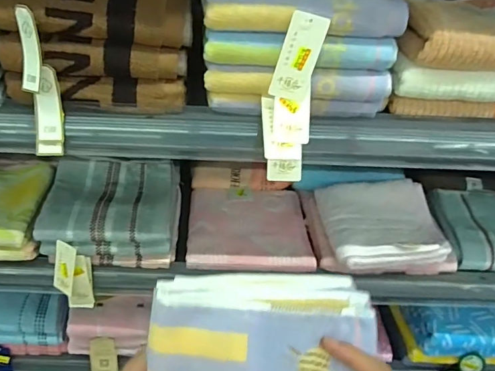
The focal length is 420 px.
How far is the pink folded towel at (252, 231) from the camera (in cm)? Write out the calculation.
Edges: (185, 256), (316, 259)
Actual size ≈ 20.3 cm
Apparent size = √((316 − 185)² + (259 − 256)²) = 131 px
Distance = focal length × actual size / apparent size = 420 × 20.3 / 131 = 65.1 cm
